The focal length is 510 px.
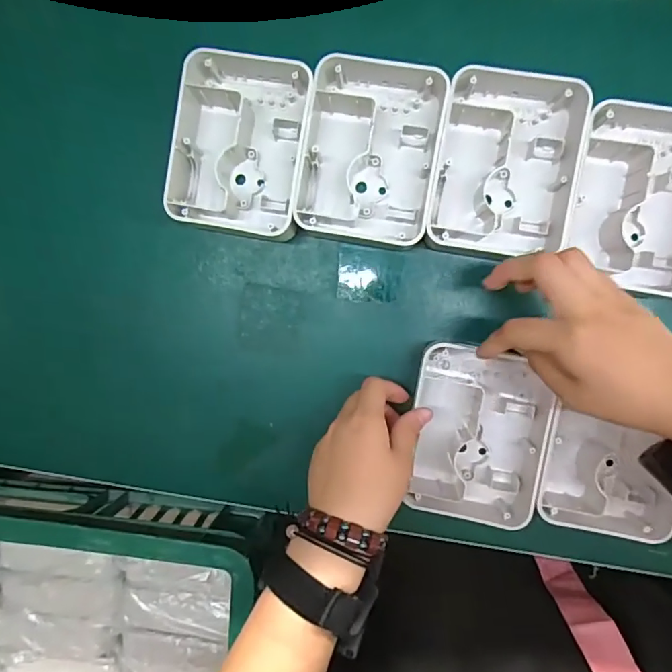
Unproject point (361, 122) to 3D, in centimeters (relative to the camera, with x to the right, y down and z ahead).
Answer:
(2.0, -16.6, 39.5)

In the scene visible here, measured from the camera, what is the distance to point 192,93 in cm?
38.4

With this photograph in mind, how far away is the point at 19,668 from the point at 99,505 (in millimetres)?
229

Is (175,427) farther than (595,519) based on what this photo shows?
Yes

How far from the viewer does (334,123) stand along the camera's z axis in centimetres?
39.9

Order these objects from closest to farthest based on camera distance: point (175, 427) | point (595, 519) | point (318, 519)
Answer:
point (318, 519) → point (595, 519) → point (175, 427)

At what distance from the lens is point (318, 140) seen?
404 mm

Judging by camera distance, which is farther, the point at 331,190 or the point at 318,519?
the point at 331,190

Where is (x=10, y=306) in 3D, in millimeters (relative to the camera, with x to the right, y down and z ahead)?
(-289, -27, 448)

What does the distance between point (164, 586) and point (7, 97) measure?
0.464 metres

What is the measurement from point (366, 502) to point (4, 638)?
18.12 inches

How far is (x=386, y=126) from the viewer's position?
1.301 feet

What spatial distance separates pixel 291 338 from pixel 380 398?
104 millimetres

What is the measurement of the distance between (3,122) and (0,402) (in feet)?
0.804

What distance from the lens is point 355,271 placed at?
41.4cm

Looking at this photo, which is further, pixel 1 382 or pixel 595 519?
pixel 1 382

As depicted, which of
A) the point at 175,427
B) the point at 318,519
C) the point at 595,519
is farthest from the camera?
the point at 175,427

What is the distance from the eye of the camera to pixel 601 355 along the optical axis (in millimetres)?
273

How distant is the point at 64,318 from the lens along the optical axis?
0.452 metres

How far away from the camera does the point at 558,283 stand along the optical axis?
292 millimetres

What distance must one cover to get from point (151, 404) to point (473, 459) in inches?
11.10

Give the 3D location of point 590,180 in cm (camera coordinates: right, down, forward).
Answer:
(19.4, -11.9, 38.7)

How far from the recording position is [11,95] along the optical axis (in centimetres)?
43.9
